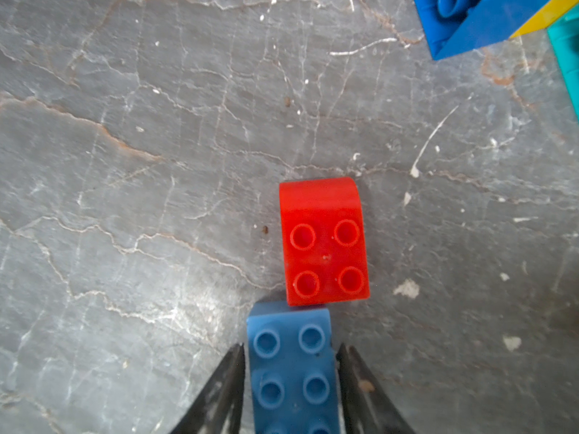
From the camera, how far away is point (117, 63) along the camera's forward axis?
11.8 centimetres

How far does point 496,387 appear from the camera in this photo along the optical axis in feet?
0.343

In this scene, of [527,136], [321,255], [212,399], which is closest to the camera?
[212,399]

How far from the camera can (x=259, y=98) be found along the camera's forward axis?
114 millimetres

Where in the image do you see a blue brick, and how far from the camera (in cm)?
(291, 379), 8.2 cm

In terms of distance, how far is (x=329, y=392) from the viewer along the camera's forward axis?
0.082 m

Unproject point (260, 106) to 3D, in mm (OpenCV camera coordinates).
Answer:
(-14, -48, 114)

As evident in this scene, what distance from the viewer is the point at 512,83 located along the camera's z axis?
0.112 metres

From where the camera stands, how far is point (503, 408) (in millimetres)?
104

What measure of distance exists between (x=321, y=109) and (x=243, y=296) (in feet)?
0.287

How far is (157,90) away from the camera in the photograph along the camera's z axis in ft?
0.382

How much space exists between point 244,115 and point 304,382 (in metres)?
0.104

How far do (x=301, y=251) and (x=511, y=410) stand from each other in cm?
11.6

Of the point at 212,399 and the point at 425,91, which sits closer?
the point at 212,399

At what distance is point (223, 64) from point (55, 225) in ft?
0.342

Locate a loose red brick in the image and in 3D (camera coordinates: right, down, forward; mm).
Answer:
(324,244), at (13, 10, 90)

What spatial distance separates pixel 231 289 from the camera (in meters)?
0.110

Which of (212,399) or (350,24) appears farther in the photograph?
(350,24)

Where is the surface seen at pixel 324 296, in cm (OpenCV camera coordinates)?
(1.3, 2.7, 8.9)
